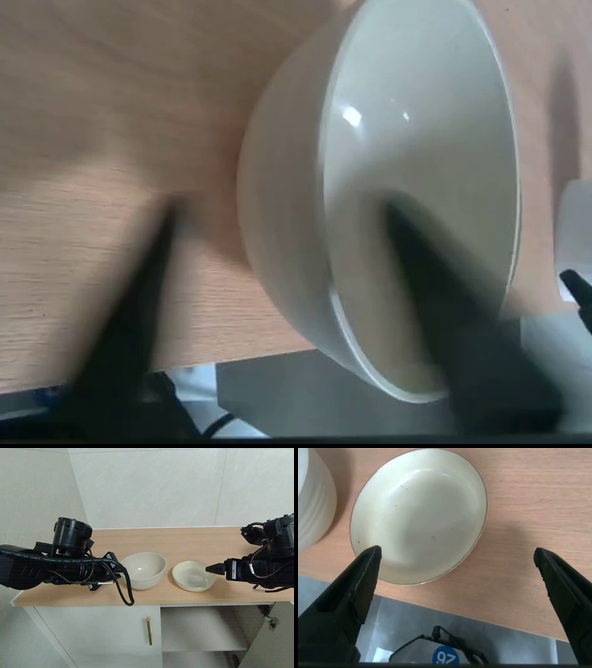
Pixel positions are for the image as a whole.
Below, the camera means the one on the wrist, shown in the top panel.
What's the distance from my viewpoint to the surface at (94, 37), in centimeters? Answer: about 10.7 centimeters
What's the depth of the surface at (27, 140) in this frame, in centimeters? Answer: about 9.5 centimeters
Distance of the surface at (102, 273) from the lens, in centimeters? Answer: about 11.2 centimeters
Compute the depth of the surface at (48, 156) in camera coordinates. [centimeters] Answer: about 9.9 centimeters
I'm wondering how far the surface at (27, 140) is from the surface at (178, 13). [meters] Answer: about 0.060 meters
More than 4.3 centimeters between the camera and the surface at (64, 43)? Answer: yes
